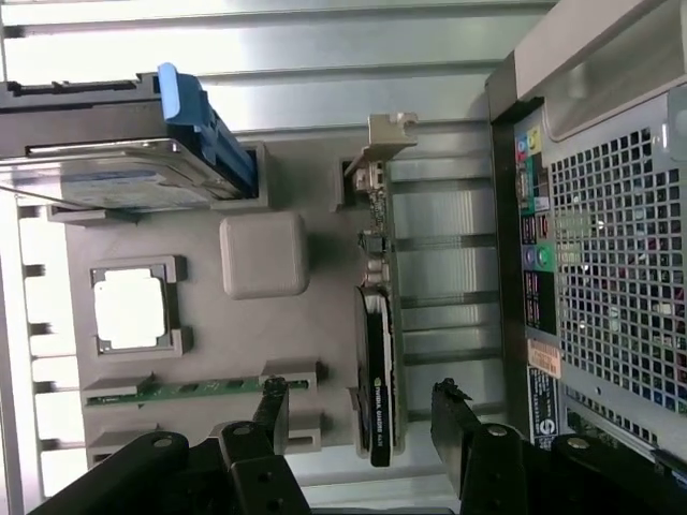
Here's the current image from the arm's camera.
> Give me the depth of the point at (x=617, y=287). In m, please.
0.188 m.
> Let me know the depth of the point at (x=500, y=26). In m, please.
0.290 m.
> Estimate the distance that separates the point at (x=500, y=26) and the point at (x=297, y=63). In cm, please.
14.3 cm.
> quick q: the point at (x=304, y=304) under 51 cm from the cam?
Yes.
